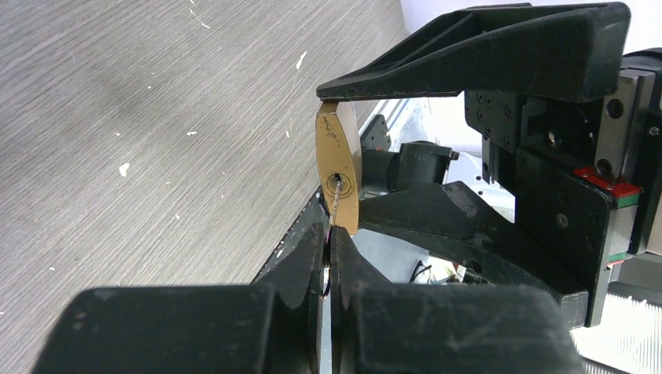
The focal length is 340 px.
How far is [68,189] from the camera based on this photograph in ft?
0.766

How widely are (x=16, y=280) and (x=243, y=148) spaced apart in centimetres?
20.3

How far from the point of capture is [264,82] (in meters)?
0.361

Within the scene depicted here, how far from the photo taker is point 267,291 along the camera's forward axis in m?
0.036

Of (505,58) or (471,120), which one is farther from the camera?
(471,120)

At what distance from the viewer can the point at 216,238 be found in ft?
1.121

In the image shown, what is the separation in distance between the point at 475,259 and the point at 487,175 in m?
0.059

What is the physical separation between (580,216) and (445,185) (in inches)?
3.48

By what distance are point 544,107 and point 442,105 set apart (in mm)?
643

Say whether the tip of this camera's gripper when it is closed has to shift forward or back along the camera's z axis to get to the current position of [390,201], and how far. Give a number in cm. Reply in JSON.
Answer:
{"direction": "forward", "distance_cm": 4.9}

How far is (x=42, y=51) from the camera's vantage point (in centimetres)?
21.2

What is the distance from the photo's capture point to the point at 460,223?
0.169 metres

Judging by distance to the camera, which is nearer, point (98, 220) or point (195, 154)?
point (98, 220)

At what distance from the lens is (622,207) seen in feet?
0.344

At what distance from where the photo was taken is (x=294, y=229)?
0.439 meters

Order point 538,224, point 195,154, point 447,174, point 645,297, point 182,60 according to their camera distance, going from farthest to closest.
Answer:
1. point 645,297
2. point 447,174
3. point 195,154
4. point 182,60
5. point 538,224

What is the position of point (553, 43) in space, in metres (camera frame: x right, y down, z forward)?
(0.061, -0.040, 0.092)

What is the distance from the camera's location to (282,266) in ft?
0.305

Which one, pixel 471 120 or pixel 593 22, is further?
pixel 471 120

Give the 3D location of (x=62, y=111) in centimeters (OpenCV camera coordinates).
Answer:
(-18.1, -5.1, 22.5)

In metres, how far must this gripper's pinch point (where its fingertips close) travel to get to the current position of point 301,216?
0.300

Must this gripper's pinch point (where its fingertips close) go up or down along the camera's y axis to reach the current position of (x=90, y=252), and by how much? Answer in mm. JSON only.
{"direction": "down", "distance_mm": 31}

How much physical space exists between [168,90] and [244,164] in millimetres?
105

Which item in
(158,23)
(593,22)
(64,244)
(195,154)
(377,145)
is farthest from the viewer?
(377,145)

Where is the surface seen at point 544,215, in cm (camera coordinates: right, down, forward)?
(8.7, 1.1, 13.7)

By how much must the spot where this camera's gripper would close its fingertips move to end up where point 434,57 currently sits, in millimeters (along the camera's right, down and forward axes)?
(42, -67, -24)

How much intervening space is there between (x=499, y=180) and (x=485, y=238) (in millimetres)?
41
